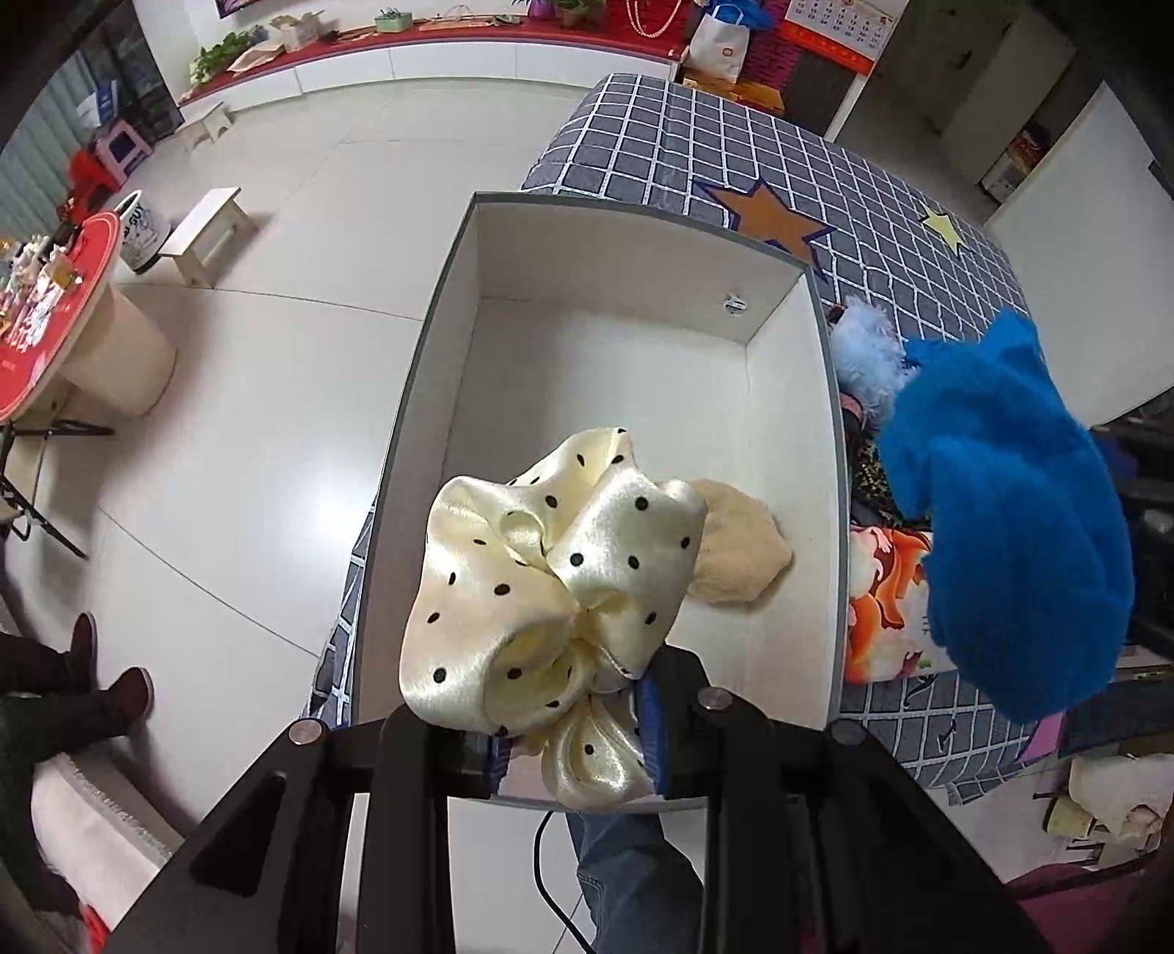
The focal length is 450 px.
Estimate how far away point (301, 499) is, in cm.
82.1
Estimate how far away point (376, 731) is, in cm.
7.3
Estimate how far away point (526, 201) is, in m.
0.212
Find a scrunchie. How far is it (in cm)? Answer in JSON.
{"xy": [556, 577], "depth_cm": 8.1}
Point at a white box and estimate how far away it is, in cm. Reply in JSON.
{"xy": [572, 316], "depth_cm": 30.1}
